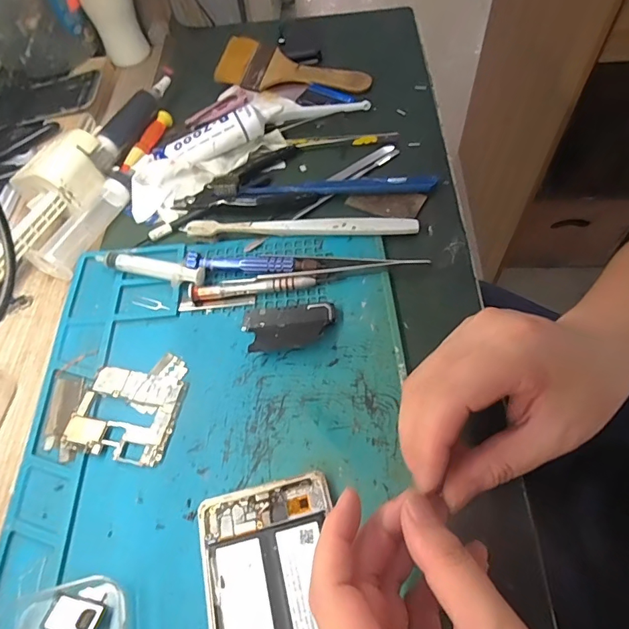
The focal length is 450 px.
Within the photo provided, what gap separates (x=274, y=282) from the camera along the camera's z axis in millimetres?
334

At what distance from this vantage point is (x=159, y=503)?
10.45 inches

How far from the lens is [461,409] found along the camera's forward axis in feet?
0.629

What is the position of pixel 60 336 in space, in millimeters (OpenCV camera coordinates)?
(-187, 17, 330)

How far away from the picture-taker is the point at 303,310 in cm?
32.3

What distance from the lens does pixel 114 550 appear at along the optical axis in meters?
0.253

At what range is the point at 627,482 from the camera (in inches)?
17.35

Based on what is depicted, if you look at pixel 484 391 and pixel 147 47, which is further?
pixel 147 47

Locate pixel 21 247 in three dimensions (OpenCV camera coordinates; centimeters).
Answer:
(-23.4, -5.3, 35.7)

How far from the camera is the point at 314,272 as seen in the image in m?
0.337

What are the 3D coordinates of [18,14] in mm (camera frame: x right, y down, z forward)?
(-299, -303, 452)

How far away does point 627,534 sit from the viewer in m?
0.420

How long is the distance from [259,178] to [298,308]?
5.86 inches

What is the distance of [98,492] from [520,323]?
0.256m

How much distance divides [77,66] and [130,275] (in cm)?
31.5

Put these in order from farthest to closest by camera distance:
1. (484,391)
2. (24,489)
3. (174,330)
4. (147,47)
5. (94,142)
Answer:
(147,47), (94,142), (174,330), (24,489), (484,391)

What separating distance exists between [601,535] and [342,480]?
0.322 meters

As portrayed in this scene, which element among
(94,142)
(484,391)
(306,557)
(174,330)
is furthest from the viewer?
(94,142)

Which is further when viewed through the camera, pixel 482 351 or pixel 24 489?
pixel 24 489

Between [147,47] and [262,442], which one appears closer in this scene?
[262,442]

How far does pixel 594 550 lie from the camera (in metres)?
0.419

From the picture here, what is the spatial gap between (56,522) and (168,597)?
0.270ft

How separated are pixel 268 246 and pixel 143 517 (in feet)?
0.693
